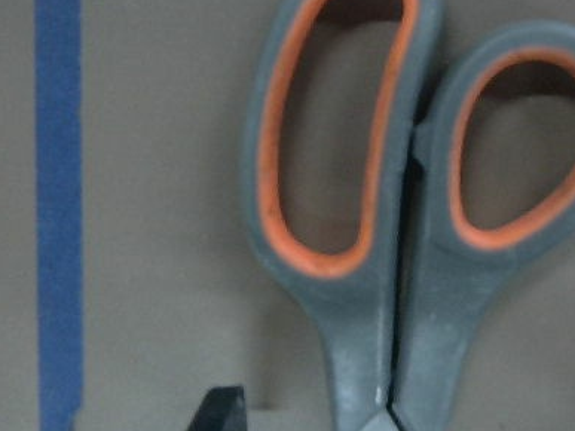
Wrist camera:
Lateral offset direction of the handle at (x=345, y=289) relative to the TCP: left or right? Left.
